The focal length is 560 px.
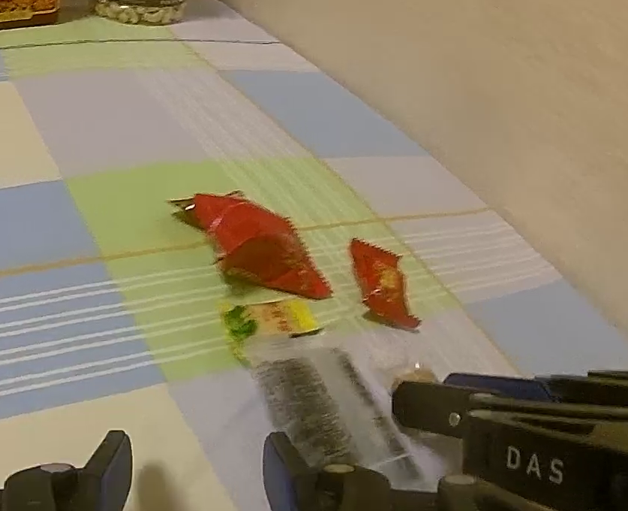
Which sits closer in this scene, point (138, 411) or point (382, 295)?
point (138, 411)

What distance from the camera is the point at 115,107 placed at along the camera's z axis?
37.1 cm

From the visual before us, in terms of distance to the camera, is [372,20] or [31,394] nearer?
[31,394]

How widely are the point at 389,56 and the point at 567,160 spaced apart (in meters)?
0.190

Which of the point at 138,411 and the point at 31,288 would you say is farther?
the point at 31,288

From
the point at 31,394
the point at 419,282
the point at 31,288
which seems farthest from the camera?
the point at 419,282

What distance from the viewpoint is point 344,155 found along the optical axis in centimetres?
40.7

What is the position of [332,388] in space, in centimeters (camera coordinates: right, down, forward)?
(0.8, 4.9, 20.8)

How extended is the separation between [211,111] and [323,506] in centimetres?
35.1

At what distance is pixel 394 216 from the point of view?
1.196 ft

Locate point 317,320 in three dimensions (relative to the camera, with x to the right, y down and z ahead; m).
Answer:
(0.002, 0.030, 0.266)

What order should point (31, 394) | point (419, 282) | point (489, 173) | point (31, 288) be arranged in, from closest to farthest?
1. point (31, 394)
2. point (31, 288)
3. point (419, 282)
4. point (489, 173)

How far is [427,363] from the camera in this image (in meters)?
0.268

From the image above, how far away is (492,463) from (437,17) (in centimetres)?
38.2

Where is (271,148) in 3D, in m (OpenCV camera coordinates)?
(-0.028, -0.074, 0.383)

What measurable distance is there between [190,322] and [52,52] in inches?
12.46

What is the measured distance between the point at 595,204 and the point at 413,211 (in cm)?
13.4

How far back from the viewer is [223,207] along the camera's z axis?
0.259 m

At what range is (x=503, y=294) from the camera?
33.8 cm

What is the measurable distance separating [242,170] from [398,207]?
0.107m

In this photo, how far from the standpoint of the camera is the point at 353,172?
39.3 centimetres

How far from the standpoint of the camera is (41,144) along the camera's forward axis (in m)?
0.312

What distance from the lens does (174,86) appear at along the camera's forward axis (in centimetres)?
42.1
